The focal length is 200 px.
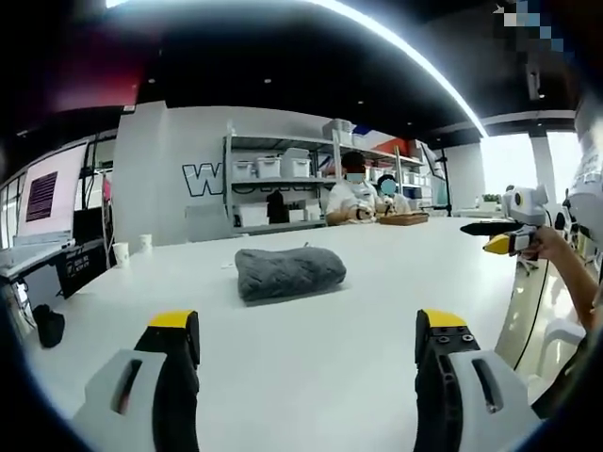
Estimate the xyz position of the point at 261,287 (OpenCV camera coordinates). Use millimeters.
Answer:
(-73, 103, 315)

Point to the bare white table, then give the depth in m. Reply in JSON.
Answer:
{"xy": [301, 377], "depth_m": 0.152}

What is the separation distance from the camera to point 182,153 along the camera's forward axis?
2.293m

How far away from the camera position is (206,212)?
191.9 centimetres

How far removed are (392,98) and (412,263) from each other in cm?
339.3

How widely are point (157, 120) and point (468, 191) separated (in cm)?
661.0

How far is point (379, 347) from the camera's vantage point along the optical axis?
0.605 ft

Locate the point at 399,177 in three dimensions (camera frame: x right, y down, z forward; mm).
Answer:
(1750, -902, 3359)

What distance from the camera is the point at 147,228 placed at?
200.6 centimetres

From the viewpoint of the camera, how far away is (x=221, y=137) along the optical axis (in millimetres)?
2558

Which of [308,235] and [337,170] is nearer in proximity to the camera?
[308,235]

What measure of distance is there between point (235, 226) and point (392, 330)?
2.454m

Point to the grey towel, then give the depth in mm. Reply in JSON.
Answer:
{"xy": [287, 272], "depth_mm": 341}

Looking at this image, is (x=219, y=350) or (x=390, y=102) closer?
(x=219, y=350)

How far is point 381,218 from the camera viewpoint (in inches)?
54.24

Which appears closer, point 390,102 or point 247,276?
point 247,276

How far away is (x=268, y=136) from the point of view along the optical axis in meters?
2.308

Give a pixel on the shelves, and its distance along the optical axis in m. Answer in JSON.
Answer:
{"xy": [273, 180], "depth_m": 2.317}

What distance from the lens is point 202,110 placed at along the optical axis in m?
2.356

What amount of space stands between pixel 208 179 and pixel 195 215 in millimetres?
896
